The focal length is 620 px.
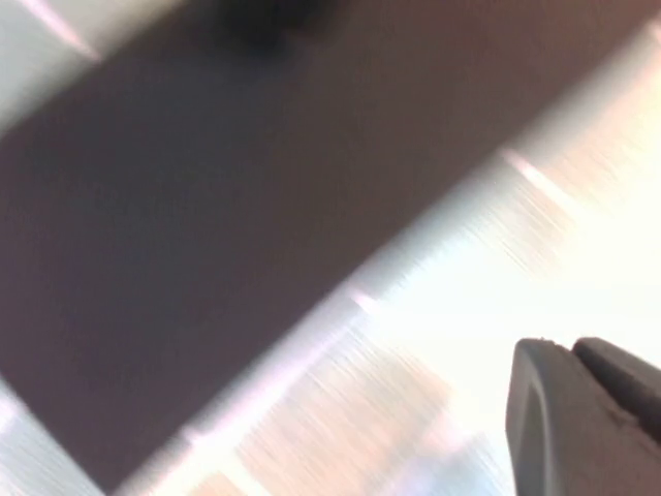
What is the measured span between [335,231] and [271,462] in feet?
0.185

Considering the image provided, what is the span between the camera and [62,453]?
0.146m

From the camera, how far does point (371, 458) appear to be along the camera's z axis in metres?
0.144

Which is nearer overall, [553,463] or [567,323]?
[553,463]

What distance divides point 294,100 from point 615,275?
8.9cm

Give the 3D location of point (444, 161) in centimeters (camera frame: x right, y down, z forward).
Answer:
(2.9, -2.4, 15.6)

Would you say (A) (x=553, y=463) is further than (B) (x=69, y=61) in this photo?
No

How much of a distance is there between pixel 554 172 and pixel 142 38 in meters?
0.108

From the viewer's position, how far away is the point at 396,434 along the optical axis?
0.145m

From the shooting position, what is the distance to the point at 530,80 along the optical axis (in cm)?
15.8

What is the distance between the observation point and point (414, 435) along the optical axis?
0.145 metres

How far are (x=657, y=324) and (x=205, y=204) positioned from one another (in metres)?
0.113

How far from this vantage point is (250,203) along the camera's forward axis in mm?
155

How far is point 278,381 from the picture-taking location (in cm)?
14.6

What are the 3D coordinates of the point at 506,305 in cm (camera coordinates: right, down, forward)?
(4.3, 1.2, 14.9)

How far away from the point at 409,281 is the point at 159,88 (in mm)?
79

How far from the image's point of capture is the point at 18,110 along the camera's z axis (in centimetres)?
15.7

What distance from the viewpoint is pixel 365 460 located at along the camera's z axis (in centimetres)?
14.4

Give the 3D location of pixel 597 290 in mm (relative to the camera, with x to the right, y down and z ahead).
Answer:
(64, 8, 150)

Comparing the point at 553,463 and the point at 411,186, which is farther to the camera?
the point at 411,186

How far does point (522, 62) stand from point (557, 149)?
2.4 centimetres
